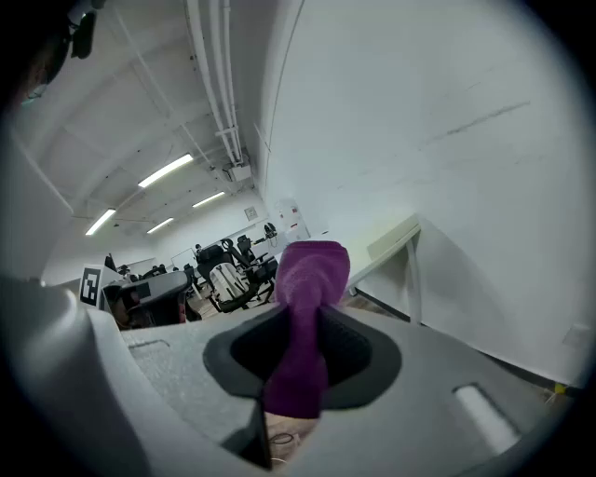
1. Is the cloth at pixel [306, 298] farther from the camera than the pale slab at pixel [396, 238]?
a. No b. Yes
a
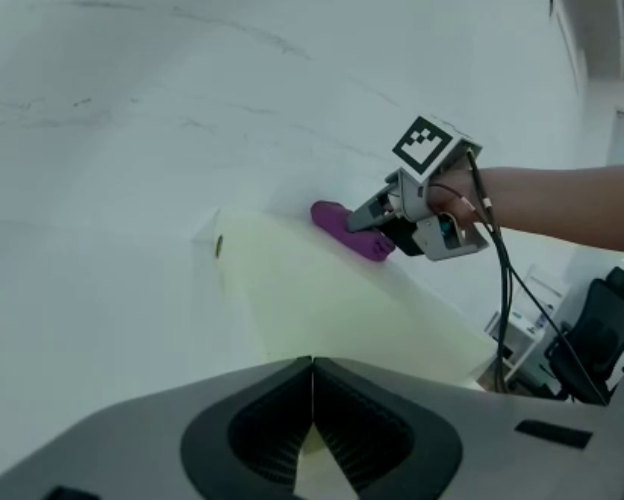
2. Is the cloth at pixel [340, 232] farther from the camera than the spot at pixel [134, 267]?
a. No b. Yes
b
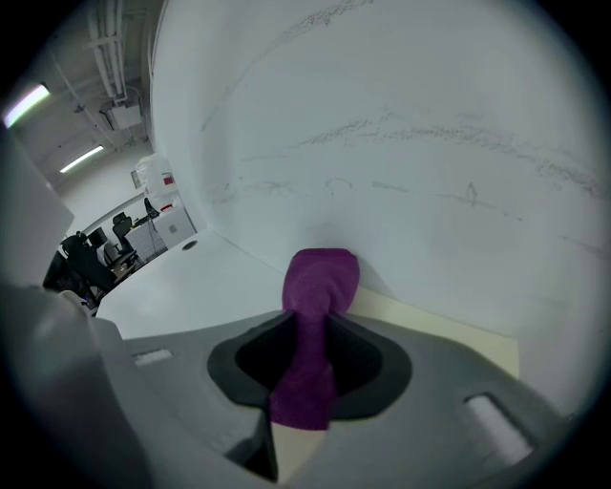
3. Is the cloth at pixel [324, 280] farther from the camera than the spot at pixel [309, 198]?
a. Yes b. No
b
